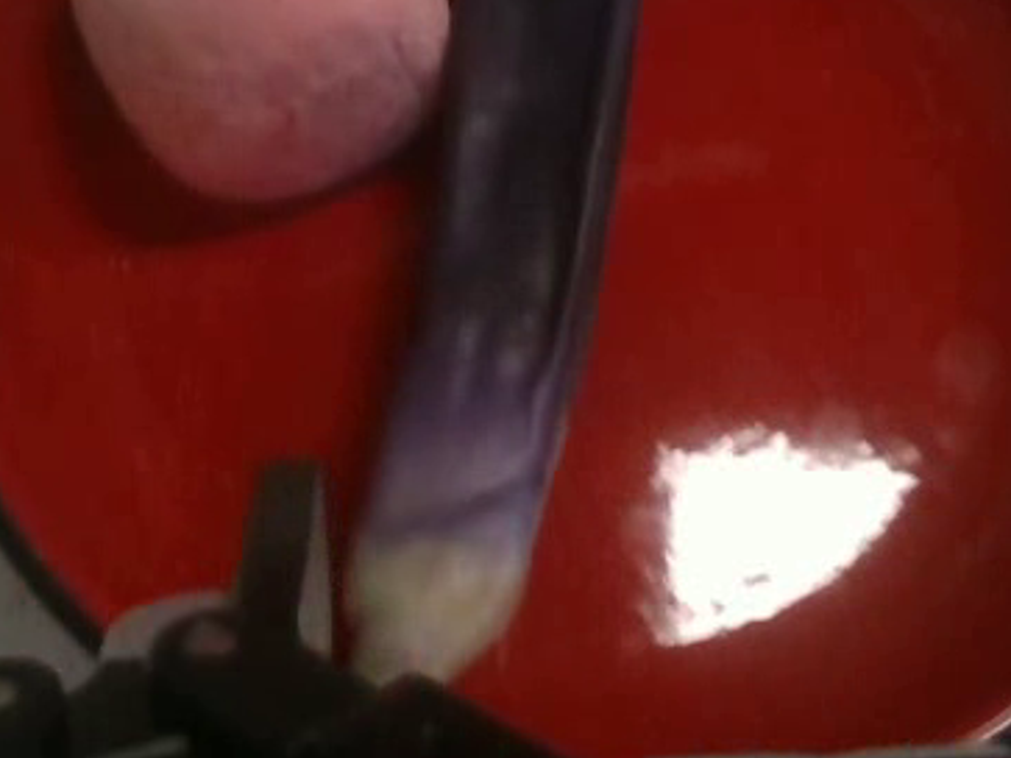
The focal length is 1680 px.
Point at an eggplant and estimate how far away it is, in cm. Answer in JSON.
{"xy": [538, 57], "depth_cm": 31.5}
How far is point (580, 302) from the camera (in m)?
0.298
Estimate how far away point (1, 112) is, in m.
0.320
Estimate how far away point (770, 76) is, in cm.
35.0
